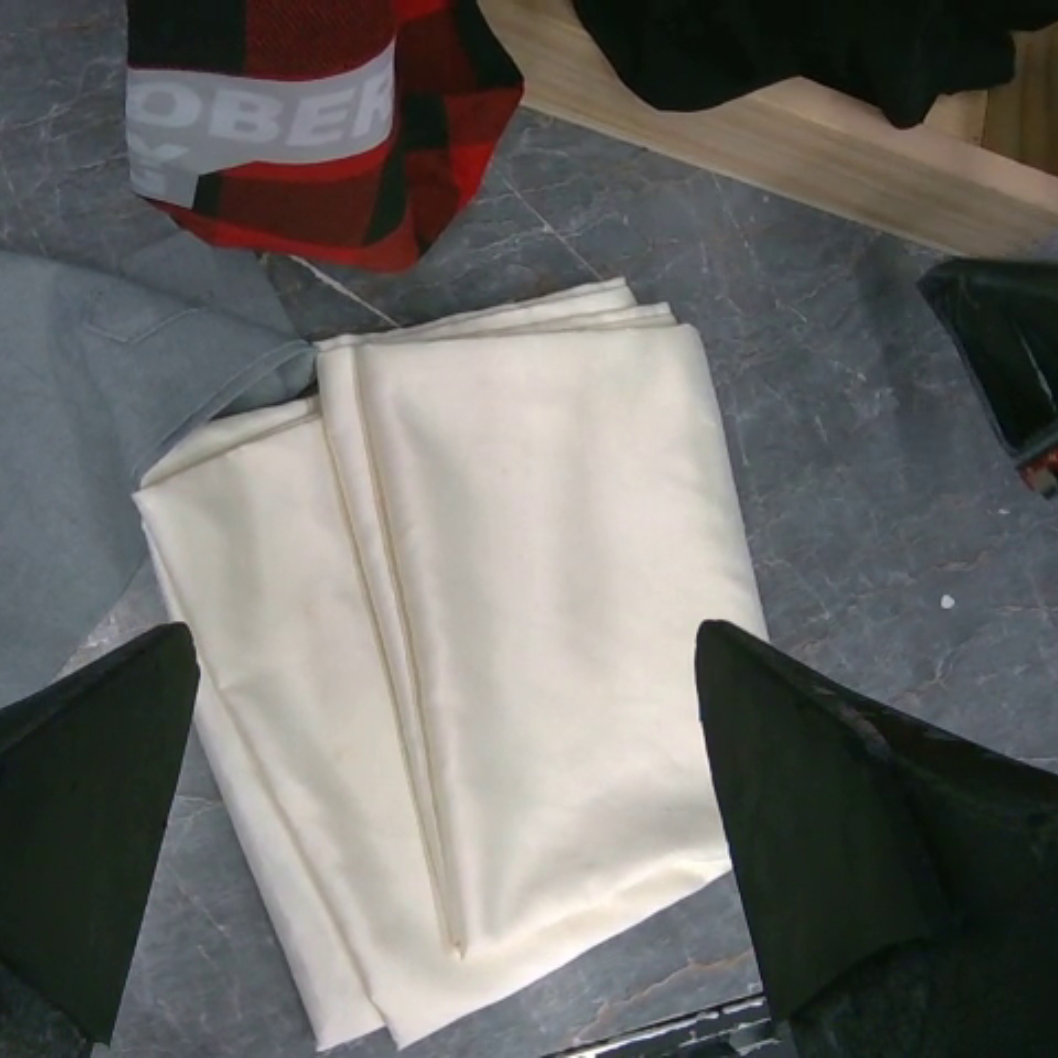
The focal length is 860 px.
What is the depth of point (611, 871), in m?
0.332
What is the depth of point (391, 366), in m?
0.315
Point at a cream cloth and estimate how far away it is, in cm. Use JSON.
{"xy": [444, 583], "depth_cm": 31.9}
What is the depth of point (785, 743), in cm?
10.8
